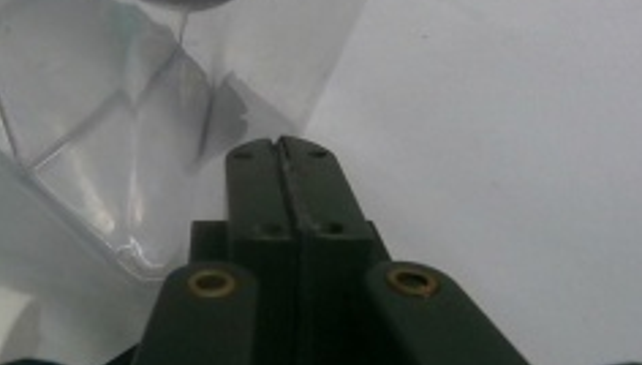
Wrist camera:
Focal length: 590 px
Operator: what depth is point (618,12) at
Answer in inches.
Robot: It's about 8.5in away.
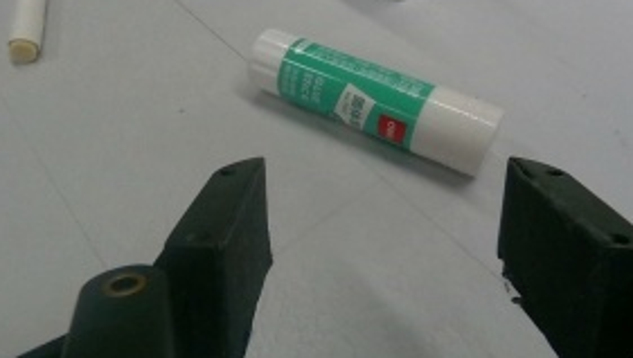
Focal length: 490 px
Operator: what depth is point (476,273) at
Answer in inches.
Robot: It's about 6.0in away.
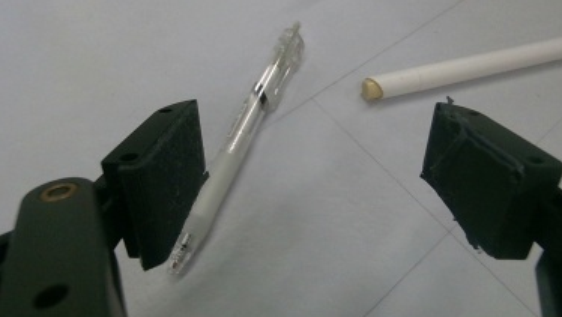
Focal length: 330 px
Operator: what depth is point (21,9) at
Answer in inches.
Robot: It's about 8.2in away.
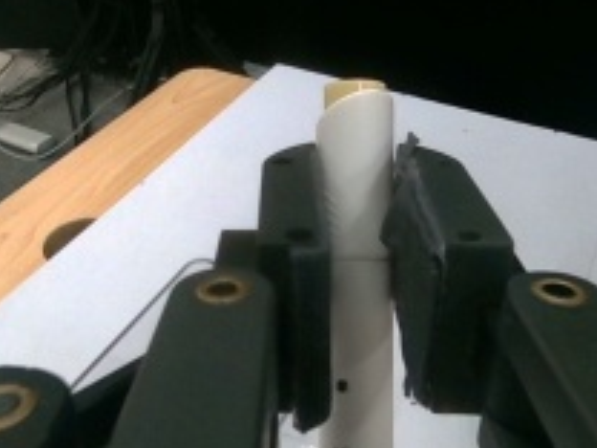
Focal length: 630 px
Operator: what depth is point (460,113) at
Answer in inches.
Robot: It's about 19.9in away.
